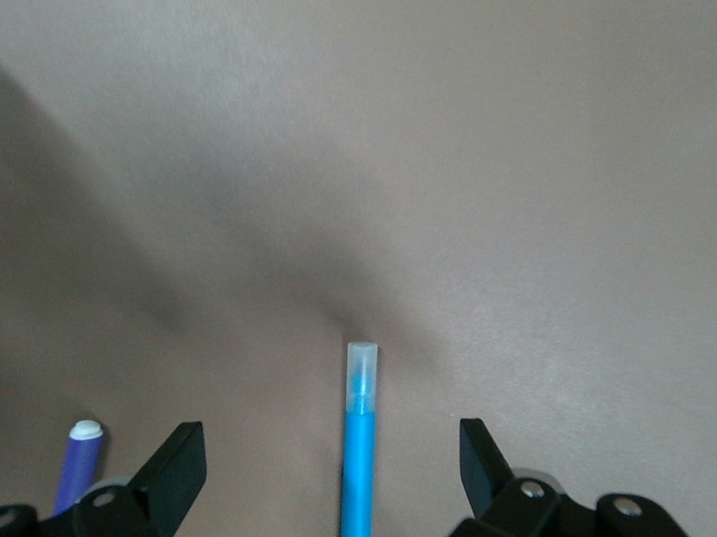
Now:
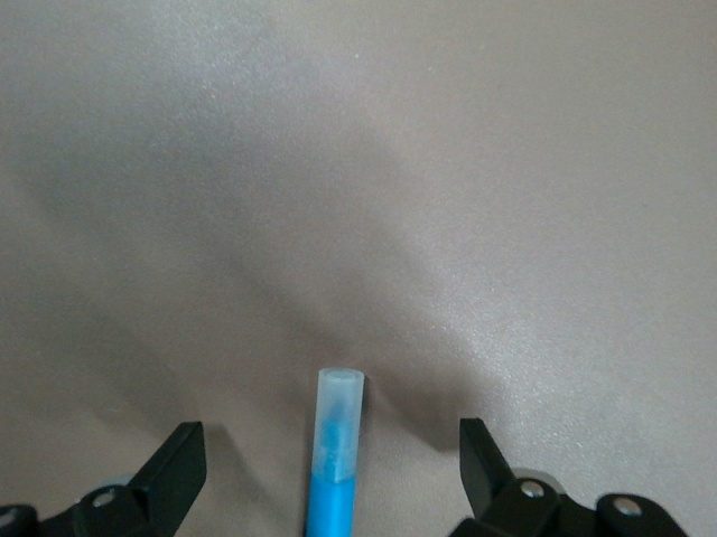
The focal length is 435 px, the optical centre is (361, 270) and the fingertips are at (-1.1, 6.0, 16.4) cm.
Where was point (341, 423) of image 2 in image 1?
[363, 376]
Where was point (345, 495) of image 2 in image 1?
[368, 423]
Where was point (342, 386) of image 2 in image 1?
[363, 352]
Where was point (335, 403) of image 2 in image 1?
[359, 363]
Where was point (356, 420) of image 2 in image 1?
[374, 373]
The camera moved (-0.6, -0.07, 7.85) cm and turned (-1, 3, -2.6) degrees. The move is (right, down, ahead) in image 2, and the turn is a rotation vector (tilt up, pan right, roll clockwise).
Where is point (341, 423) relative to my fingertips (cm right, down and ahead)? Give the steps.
Match in image 1: (363, 376)
Lens distortion: small
Corrected for the turn = (363, 376) rotated by (1, -3, 2.6) degrees = (336, 368)
Shift in y = 368 - 423 = -55 px
Pixels from centre = 368 - 270 = 98 px
Depth = (focal length * move down - pixels from centre * move ahead) / shift = (435 * (-0.07) - 98 * 7.85) / (-55) = (-30.45 - 769.3) / (-55) = -799.75 / (-55) = 14.5 cm
Right of the camera = (x - centre x) * depth / focal length = (341 - 361) * 14.5 / 435 = -0.7 cm
Down from the camera = (y - centre y) * depth / focal length = (423 - 270) * 14.5 / 435 = 5.1 cm
Offset = (right, down, depth) - fingertips = (-0.7, 5.1, 14.5) - (-1.1, 6.0, 16.4) = (0.4, -0.9, -1.9) cm
Between the fingers? maybe
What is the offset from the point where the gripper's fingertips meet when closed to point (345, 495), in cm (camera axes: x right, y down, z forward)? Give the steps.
Match in image 1: (368, 423)
Lens distortion: small
Corrected for the turn = (368, 423) rotated by (1, -3, 2.6) degrees = (339, 414)
Shift in y = 414 - 495 = -81 px
Pixels from centre = 414 - 270 = 144 px
Depth = (focal length * move down - pixels from centre * move ahead) / shift = (435 * (-0.07) - 144 * 7.85) / (-81) = (-30.45 - 1130.4) / (-81) = -1160.85 / (-81) = 14.3 cm
Right of the camera = (x - centre x) * depth / focal length = (345 - 361) * 14.3 / 435 = -0.5 cm
Down from the camera = (y - centre y) * depth / focal length = (495 - 270) * 14.3 / 435 = 7.4 cm
Offset = (right, down, depth) - fingertips = (-0.5, 7.4, 14.3) - (-1.1, 6.0, 16.4) = (0.6, 1.4, -2.1) cm
Between the fingers? maybe
